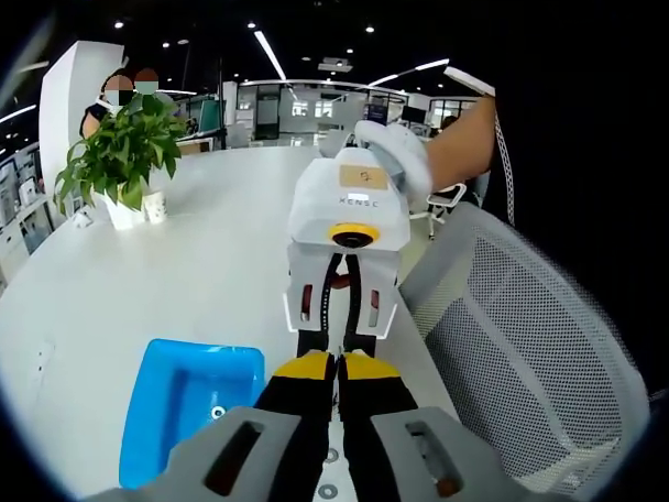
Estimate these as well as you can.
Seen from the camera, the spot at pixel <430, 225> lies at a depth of 2.03 metres.
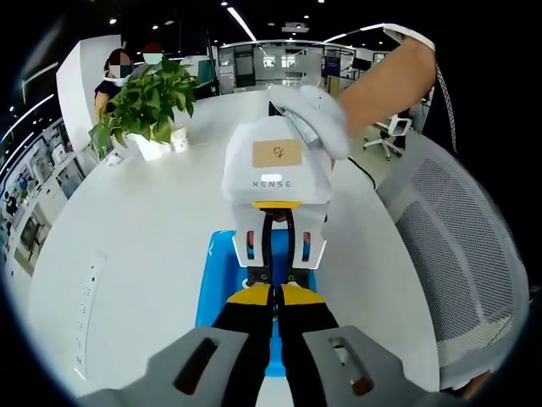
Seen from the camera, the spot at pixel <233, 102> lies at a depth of 1.04 metres.
